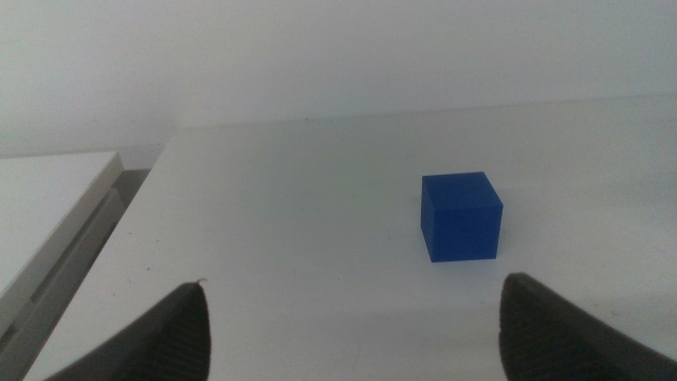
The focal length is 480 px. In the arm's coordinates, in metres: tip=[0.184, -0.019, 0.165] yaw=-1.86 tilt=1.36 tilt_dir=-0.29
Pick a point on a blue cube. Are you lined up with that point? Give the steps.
Blue cube: at (461, 205)
Where the gripper would land if lowered vertically: below the image
Offset right in the image ≈ 0.084 m
Offset up in the image ≈ 0.204 m
Image right, in the arm's axes = (cos(yaw), sin(yaw)) = (cos(-1.86), sin(-1.86)) = (-0.285, -0.958)
Image up, in the arm's axes = (-sin(yaw), cos(yaw)) = (0.958, -0.285)
Move = offset right * image right + offset up * image up = 0.084 * (-0.285, -0.958) + 0.204 * (0.958, -0.285) = (0.171, -0.139) m
Goal = tip + move = (0.184, -0.019) + (0.171, -0.139) = (0.355, -0.158) m
Distance to move = sqrt(0.171^2 + (-0.139)^2) = 0.220 m
Lined up (within 0.02 m)? 0.220 >= 0.02, so no
